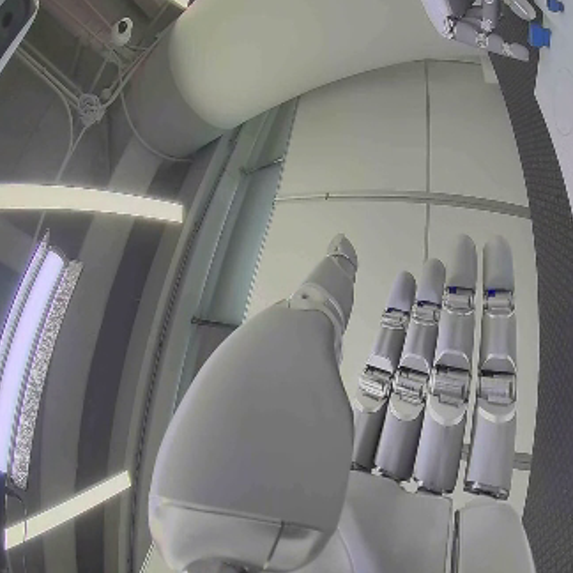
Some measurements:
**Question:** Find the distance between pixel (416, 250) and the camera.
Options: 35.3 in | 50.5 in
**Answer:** 35.3 in

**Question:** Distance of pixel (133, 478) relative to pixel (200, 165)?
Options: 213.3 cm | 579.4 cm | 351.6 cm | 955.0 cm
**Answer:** 213.3 cm

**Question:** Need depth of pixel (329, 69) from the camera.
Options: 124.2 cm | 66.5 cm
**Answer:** 124.2 cm

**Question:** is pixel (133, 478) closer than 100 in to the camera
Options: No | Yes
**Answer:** Yes

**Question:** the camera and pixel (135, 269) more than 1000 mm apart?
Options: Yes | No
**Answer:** Yes

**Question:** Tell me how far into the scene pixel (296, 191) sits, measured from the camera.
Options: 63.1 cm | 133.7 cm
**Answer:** 133.7 cm

